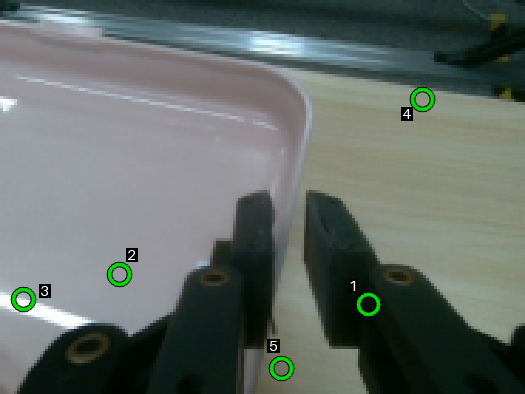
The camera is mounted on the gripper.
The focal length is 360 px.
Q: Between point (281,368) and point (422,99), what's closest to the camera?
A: Point (281,368).
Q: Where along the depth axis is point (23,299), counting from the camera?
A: 153 millimeters.
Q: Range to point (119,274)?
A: 156 millimeters.
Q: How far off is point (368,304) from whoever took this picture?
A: 69 millimeters.
